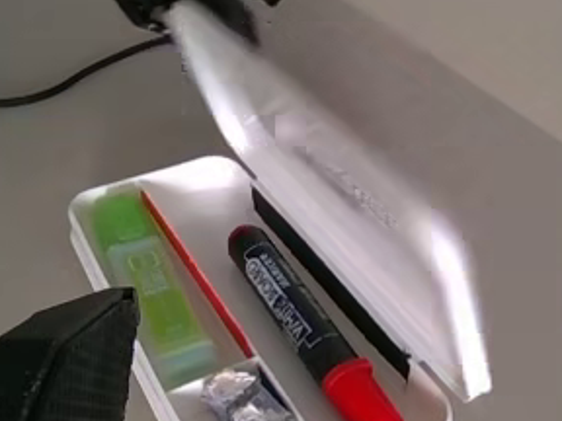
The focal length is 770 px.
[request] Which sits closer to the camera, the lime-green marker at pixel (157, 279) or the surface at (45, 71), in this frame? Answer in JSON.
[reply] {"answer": "lime-green marker at pixel (157, 279)"}
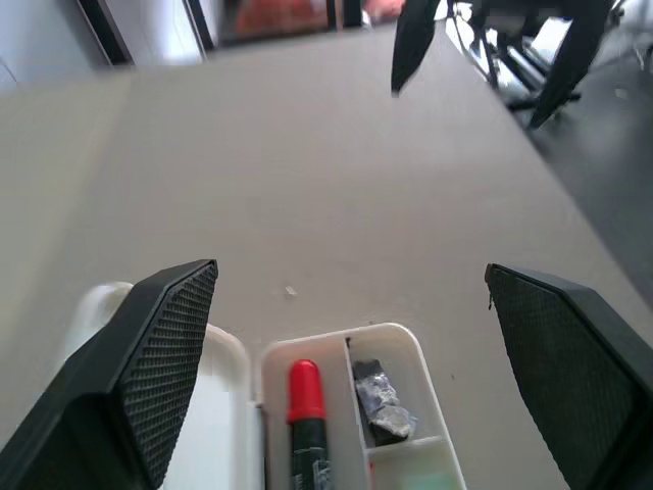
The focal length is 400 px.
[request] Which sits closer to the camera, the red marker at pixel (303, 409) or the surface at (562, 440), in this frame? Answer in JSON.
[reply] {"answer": "surface at (562, 440)"}
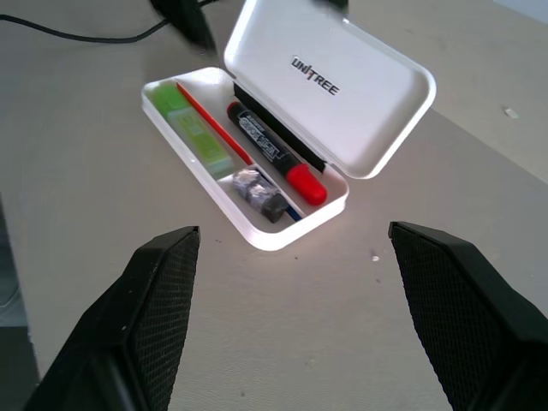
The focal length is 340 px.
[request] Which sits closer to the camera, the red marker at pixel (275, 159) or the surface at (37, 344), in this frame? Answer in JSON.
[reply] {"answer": "surface at (37, 344)"}
